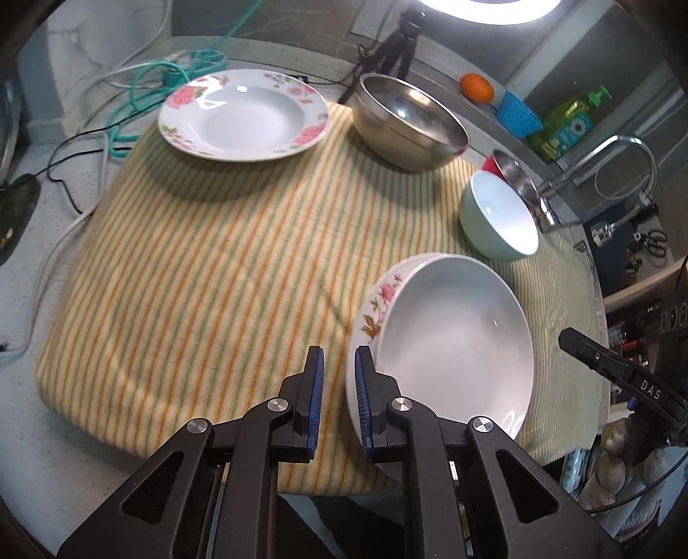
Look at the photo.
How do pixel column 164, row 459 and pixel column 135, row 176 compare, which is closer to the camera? pixel column 164, row 459
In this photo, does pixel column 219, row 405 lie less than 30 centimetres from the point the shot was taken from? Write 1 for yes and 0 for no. 1
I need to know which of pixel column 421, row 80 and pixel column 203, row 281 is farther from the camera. pixel column 421, row 80
